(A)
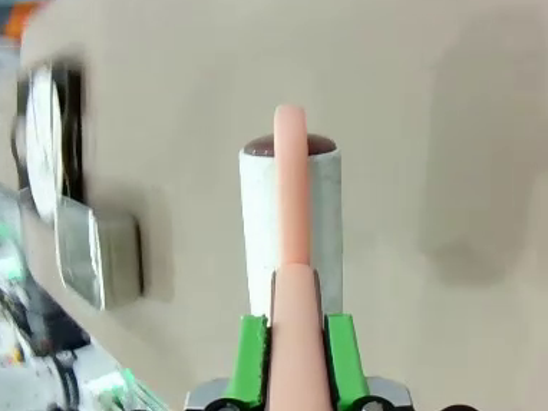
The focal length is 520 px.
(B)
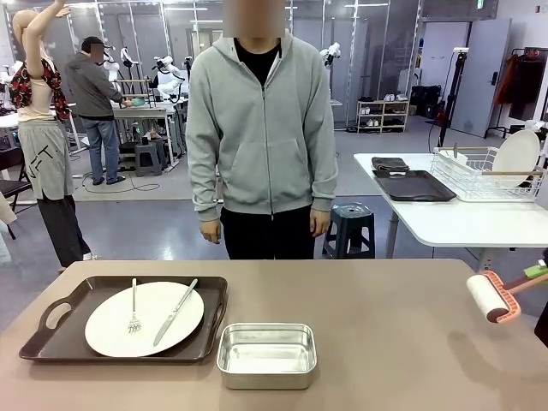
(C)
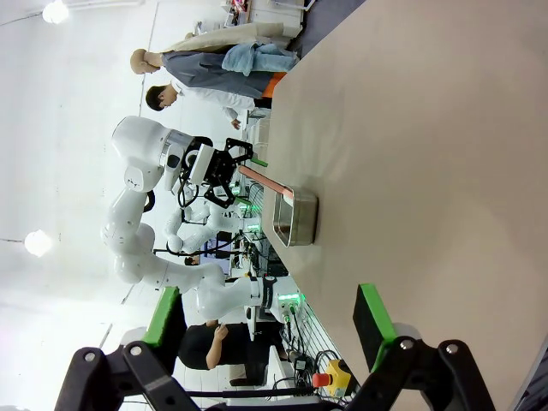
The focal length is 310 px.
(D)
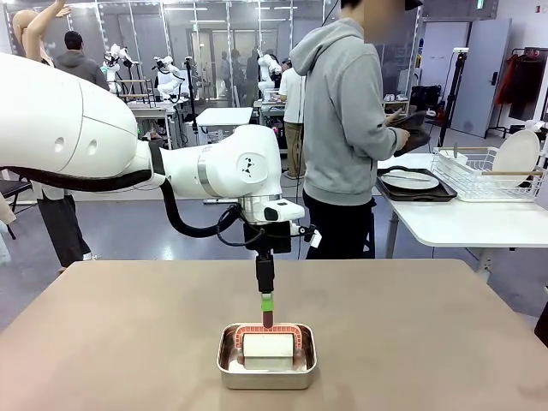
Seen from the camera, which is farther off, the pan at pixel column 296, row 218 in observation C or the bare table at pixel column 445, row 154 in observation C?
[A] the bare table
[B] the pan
B

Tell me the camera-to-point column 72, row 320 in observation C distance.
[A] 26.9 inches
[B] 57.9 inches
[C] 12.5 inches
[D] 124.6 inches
D

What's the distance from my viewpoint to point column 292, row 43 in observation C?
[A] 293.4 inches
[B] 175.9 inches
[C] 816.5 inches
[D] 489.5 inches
B

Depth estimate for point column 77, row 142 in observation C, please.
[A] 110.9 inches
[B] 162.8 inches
B

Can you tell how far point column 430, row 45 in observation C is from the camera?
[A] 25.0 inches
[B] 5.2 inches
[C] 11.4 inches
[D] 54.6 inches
C

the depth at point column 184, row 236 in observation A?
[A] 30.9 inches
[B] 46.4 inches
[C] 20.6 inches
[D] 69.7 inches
C

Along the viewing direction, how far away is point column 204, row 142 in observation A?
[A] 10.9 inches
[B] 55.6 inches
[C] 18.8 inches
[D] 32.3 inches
C

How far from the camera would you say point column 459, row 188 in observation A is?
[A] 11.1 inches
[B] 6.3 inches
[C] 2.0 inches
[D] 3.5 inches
A

